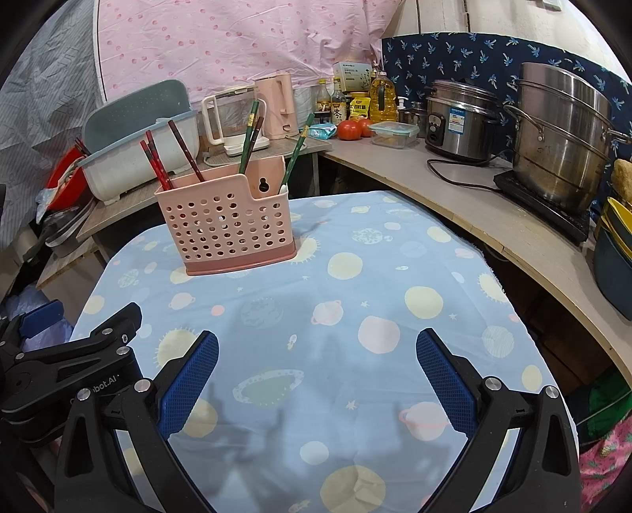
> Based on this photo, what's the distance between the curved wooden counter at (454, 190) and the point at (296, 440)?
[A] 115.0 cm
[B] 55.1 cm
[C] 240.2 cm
B
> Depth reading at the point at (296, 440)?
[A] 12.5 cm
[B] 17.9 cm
B
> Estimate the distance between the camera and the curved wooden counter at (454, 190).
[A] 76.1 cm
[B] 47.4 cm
B
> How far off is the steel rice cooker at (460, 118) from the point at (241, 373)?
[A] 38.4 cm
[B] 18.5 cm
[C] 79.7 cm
C
